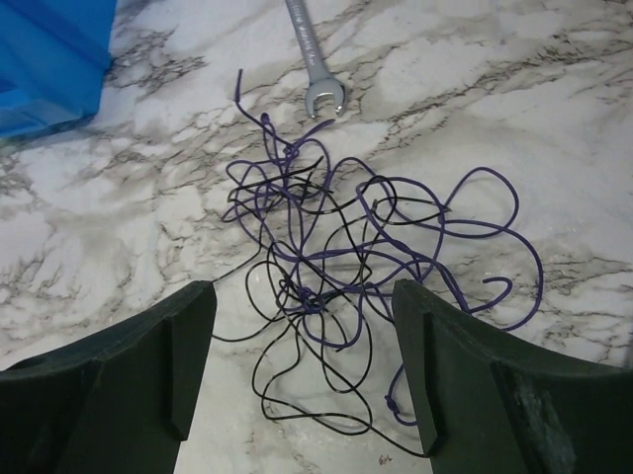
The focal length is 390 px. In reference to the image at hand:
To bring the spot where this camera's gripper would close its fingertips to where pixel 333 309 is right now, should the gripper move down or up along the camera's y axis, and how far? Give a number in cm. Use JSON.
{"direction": "down", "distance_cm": 2.2}

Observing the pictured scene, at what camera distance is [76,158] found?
13.39 inches

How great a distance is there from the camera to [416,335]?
121 mm

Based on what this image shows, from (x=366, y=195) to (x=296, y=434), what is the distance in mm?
146

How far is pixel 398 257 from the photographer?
0.727 ft

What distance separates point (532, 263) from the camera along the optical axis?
0.196m

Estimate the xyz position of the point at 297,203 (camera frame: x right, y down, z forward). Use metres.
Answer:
(-0.014, -0.023, 0.252)

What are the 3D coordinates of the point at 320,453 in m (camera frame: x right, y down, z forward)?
(0.001, 0.120, 0.216)

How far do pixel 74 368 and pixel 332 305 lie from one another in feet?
0.564

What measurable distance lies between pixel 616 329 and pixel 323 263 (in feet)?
0.493

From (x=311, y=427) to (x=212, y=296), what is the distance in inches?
4.71

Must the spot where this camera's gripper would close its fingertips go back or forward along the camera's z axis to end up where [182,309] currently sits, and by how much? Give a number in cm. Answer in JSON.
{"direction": "back", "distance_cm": 3.5}

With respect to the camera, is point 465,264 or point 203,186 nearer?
point 465,264

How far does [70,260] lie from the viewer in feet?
1.043

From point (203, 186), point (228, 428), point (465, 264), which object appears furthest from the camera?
point (203, 186)

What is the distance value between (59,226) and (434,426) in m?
0.347

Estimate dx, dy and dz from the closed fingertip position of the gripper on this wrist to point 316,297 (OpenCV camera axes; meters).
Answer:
(0.004, 0.015, 0.080)

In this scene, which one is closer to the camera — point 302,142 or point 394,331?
point 394,331

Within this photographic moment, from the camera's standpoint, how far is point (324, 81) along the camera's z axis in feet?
0.844

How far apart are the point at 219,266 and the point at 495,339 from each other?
208 mm

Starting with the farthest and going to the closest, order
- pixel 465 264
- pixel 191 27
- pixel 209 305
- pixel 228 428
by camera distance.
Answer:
pixel 191 27
pixel 228 428
pixel 465 264
pixel 209 305

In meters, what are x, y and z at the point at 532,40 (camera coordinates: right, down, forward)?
(0.121, -0.113, 0.218)

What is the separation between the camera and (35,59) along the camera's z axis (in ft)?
0.932

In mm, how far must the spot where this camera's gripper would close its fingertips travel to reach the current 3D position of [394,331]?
87

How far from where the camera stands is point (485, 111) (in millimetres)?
220

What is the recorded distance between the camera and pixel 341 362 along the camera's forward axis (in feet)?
0.727

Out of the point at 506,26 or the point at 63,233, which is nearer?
the point at 506,26
